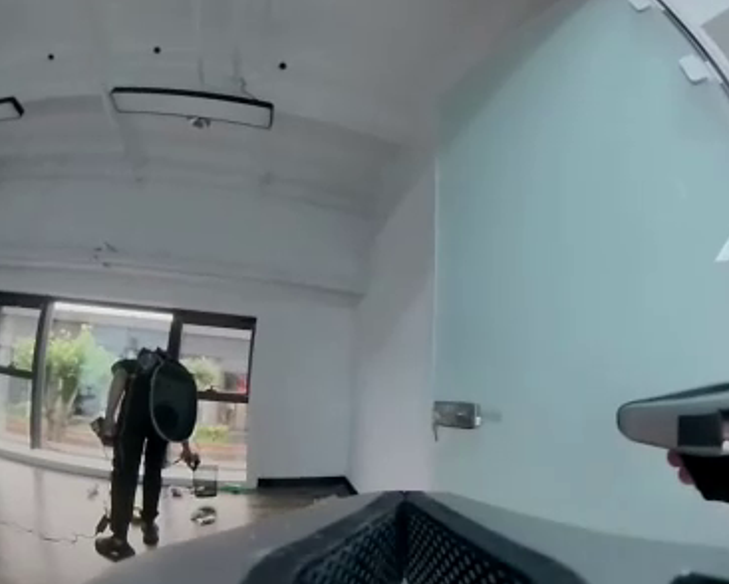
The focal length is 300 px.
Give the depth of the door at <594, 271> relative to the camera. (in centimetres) Somewhere near 54.6 centimetres.
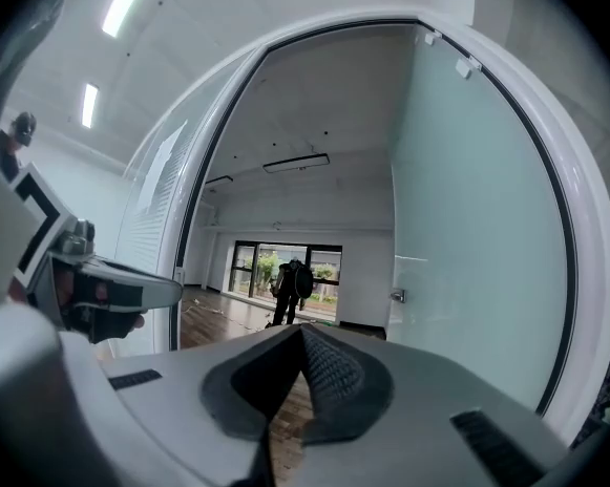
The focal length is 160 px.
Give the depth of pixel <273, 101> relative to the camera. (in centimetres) Somewhere near 193.5 centimetres.
